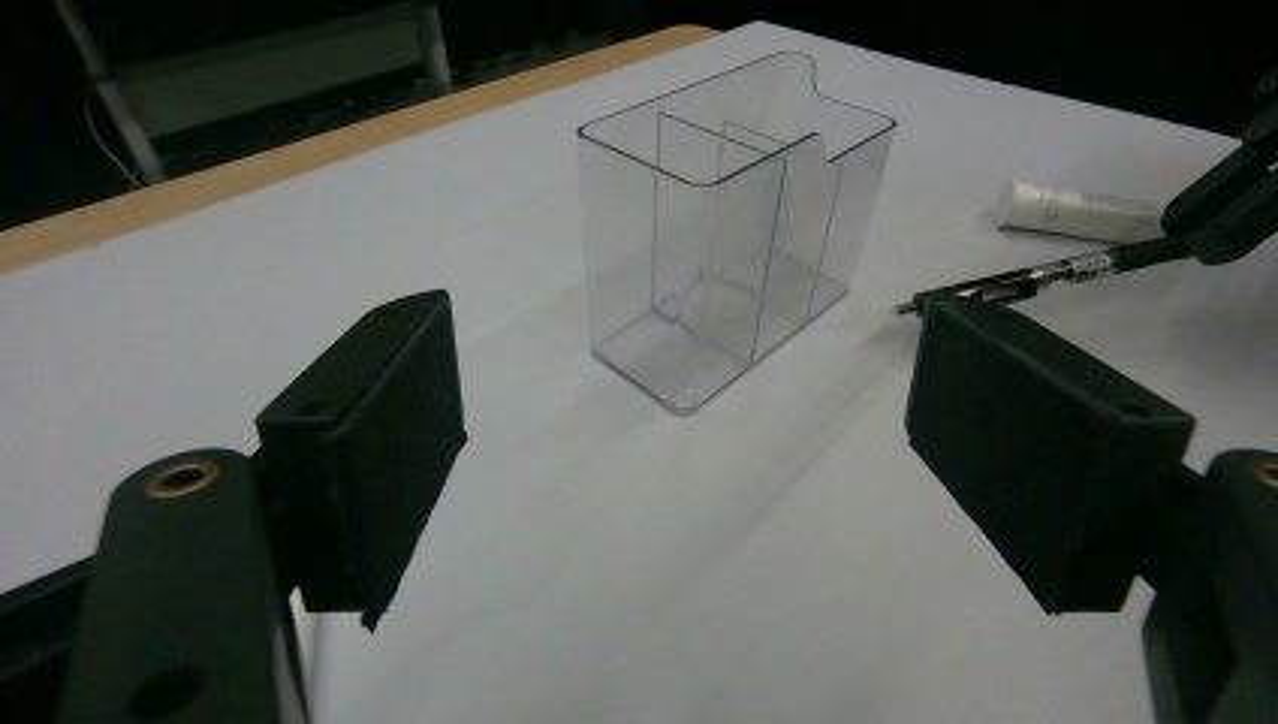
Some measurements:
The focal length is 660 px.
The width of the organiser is 5.3 inches.
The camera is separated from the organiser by 8.5 inches.
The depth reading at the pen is 11.0 inches.
